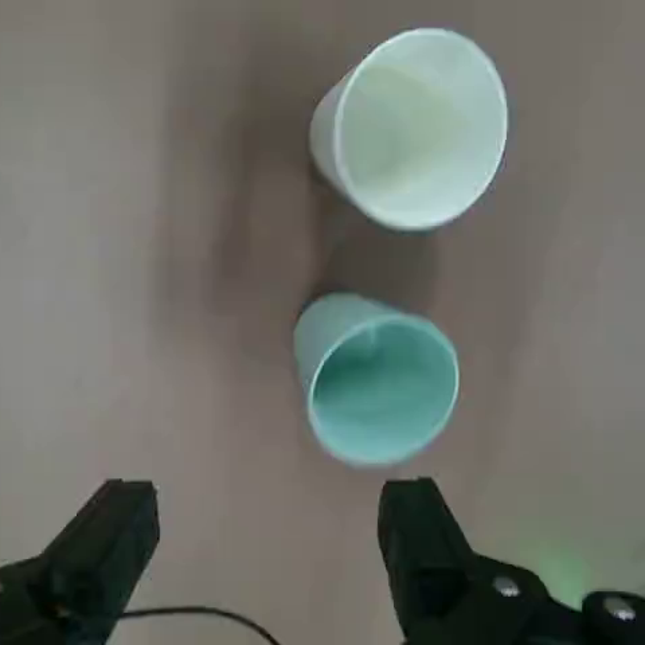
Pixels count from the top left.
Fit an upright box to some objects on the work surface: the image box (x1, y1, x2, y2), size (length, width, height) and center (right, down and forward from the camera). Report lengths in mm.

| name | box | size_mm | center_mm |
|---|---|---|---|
| white cup | [309, 28, 508, 230] | [74, 72, 82] | [32, -91, 252] |
| teal cup | [294, 293, 460, 466] | [75, 73, 83] | [19, 20, 286] |

